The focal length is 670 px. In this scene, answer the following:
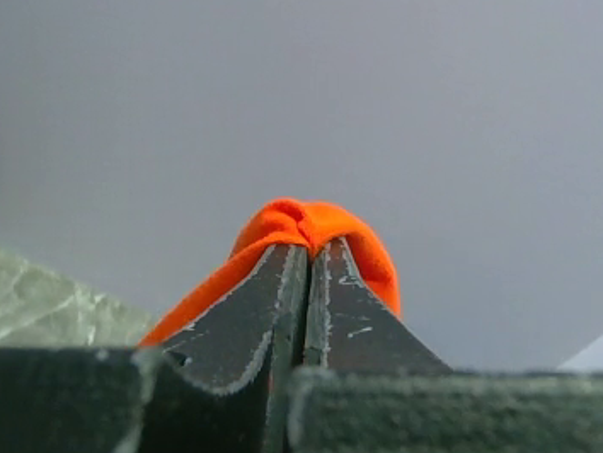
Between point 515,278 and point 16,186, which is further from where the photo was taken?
point 515,278

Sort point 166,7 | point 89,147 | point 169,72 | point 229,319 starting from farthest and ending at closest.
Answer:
1. point 89,147
2. point 169,72
3. point 166,7
4. point 229,319

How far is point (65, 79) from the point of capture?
0.71 m

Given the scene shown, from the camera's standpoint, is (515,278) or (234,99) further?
(515,278)

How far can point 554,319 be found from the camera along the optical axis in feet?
3.38

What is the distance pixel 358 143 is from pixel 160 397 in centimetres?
76.0

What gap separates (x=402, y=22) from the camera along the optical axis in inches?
27.34

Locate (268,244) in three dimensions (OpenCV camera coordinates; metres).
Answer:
(-0.006, 0.003, 0.131)

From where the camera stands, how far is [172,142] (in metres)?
0.77

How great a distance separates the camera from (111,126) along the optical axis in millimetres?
748

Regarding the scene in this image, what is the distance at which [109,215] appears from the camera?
82.6cm

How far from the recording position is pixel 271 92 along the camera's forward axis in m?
0.74

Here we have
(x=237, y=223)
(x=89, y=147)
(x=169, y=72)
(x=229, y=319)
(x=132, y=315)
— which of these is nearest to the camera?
(x=229, y=319)

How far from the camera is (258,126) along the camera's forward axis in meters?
0.76

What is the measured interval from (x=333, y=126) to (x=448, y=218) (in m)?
0.22

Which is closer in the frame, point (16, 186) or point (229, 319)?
point (229, 319)

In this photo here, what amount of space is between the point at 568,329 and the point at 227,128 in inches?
25.32

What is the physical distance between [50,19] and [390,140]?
39.4cm

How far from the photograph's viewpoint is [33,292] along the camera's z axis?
82.8 centimetres

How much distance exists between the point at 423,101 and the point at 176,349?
71.2 centimetres

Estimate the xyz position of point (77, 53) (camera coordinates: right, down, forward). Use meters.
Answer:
(-0.232, -0.180, 0.689)

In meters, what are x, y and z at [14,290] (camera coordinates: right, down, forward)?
(-0.336, 0.073, 0.812)

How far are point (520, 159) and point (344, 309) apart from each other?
782mm
